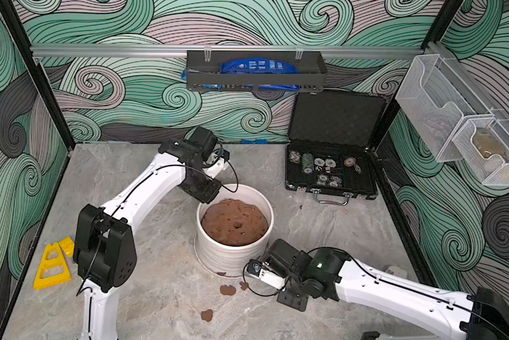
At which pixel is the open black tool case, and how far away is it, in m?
(329, 156), 1.185 m
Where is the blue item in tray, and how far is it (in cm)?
(243, 65), 94.4 cm
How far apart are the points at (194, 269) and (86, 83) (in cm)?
70.0
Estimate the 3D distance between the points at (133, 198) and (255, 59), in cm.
61.1
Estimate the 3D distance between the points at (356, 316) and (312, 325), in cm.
12.2
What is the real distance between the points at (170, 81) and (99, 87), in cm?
24.8
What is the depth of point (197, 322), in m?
0.821
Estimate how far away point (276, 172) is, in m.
1.150
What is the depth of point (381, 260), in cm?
93.7
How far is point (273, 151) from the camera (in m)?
1.216
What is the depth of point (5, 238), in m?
0.883
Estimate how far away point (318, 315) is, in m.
0.831
